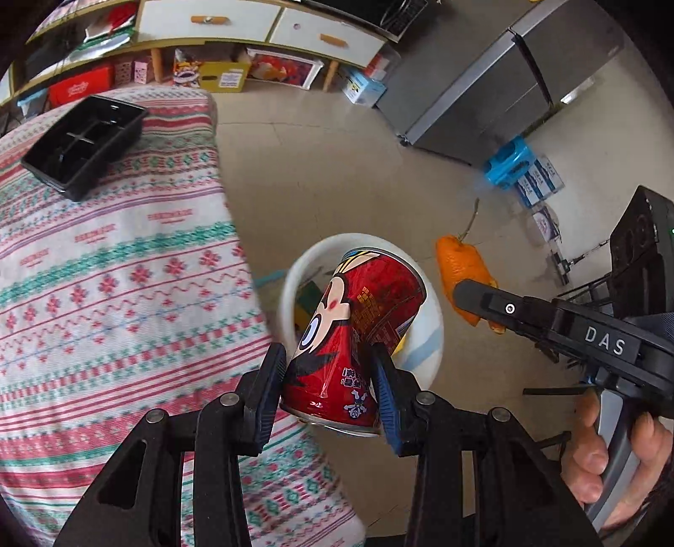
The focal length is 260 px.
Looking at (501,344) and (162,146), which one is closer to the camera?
(162,146)

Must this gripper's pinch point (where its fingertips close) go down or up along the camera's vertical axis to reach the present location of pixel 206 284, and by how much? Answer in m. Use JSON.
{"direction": "up", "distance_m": 0.034}

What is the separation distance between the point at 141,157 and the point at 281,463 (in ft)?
1.010

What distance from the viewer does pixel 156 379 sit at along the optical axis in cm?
14.3

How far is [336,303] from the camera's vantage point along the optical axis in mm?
112

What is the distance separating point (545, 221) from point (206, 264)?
3318mm

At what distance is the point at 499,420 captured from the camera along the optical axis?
0.208 ft

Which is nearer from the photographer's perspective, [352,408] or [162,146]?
[352,408]

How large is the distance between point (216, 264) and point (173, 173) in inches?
4.33

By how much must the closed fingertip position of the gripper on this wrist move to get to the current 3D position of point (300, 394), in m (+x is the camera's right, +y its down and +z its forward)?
(-0.011, 0.009, -0.035)

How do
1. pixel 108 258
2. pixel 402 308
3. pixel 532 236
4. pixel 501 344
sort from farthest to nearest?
pixel 532 236 → pixel 501 344 → pixel 108 258 → pixel 402 308

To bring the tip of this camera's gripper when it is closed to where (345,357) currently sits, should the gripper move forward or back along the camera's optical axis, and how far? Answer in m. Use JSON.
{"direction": "back", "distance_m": 0.032}

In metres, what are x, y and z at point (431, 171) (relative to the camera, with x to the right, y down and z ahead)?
(0.545, -0.601, 1.211)

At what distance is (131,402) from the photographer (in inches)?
5.01

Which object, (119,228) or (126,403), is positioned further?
(119,228)

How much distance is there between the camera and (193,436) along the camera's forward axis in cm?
6.3

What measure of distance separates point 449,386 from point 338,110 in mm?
1244

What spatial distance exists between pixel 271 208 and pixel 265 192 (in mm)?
53

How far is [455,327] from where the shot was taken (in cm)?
84.7

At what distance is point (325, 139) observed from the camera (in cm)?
88.3

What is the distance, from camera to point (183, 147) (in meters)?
0.220

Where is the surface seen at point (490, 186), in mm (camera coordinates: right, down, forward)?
(1329, -805, 1724)

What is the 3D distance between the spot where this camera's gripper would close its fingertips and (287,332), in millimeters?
91

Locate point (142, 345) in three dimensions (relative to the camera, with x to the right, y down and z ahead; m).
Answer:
(-0.134, 0.044, 0.146)

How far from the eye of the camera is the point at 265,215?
25.09 inches

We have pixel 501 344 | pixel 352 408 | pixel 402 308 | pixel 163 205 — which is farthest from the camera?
pixel 501 344

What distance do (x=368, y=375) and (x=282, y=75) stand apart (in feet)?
4.127
